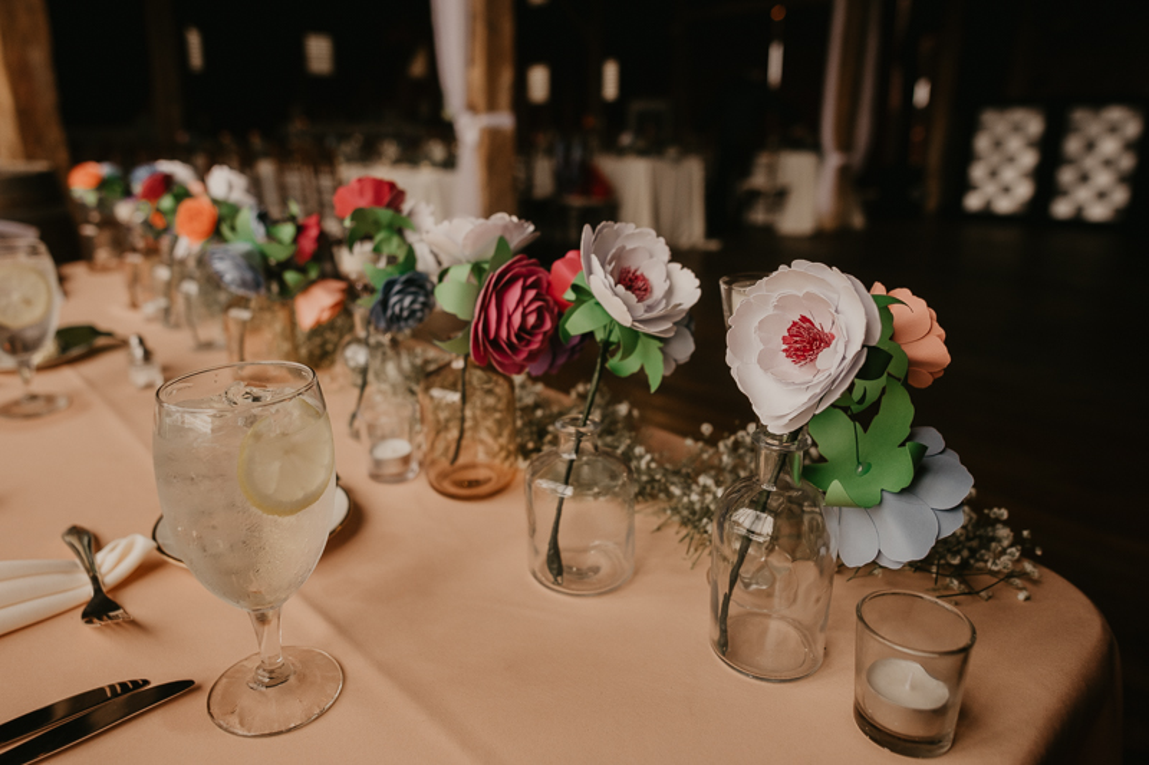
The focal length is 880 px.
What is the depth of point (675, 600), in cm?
51.2
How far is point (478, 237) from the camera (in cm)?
53.9
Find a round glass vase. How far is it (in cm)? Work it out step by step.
Position in the image: (770, 566)
Opposite edges: (767, 678), (776, 437)
Apparent size = √((776 - 767)² + (678 - 437)²) = 241 px
Physical size ≈ 12.3 cm
Distance from the camera = focal length · physical size / apparent size = 880 · 12.3 / 241 = 44.9 cm
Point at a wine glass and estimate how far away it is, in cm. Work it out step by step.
Position in the image: (253, 523)
Opposite edges: (233, 365), (279, 732)
Apparent size = √((279 - 233)² + (732 - 365)²) = 370 px
Physical size ≈ 16.3 cm
Distance from the camera = focal length · physical size / apparent size = 880 · 16.3 / 370 = 38.8 cm
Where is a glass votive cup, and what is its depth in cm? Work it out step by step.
Position in the image: (909, 670)
Opposite edges: (909, 592), (911, 755)
Apparent size = √((911 - 909)² + (755 - 592)²) = 163 px
Physical size ≈ 7.4 cm
Distance from the camera = focal length · physical size / apparent size = 880 · 7.4 / 163 = 40.0 cm
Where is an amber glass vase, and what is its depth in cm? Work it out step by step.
Position in the image: (468, 429)
Opposite edges: (463, 358), (474, 498)
Apparent size = √((474 - 463)² + (498 - 358)²) = 140 px
Physical size ≈ 10.3 cm
Distance from the camera = focal length · physical size / apparent size = 880 · 10.3 / 140 = 64.7 cm
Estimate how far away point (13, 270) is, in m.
0.680
